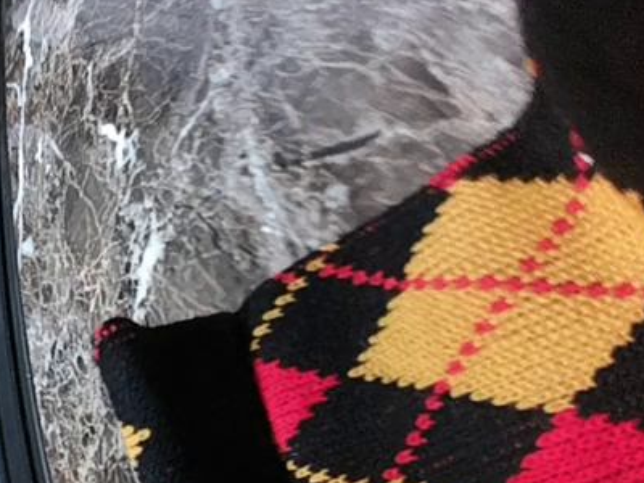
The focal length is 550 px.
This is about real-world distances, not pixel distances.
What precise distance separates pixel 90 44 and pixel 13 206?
0.082 metres

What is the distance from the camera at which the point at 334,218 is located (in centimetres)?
10.0

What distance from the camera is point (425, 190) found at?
8.2 centimetres

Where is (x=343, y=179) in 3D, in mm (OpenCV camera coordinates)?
(4, -11, 100)

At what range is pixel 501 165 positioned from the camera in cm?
7.5

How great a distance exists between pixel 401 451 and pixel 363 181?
4.6cm

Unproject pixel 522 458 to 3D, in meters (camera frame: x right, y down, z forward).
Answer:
(0.026, 0.027, 0.064)

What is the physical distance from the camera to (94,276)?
0.509 ft

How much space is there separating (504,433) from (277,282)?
4.7 centimetres

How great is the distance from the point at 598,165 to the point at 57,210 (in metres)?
0.174

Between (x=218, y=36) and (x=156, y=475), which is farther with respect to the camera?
(x=218, y=36)

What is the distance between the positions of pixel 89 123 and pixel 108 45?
0.097 feet

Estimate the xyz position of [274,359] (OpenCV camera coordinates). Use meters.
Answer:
(-0.008, 0.020, 0.092)

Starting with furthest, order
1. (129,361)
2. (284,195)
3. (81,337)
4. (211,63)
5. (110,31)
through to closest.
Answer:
(110,31) > (81,337) > (211,63) > (284,195) > (129,361)

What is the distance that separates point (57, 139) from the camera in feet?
0.638

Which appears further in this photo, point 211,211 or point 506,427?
point 211,211

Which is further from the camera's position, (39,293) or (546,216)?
(39,293)

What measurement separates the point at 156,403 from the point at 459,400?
49mm

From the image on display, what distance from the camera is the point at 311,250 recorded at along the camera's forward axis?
0.102 m

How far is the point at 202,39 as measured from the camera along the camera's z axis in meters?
0.139

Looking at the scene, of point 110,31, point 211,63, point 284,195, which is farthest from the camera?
point 110,31

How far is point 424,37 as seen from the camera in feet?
0.309

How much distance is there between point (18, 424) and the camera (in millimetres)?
178
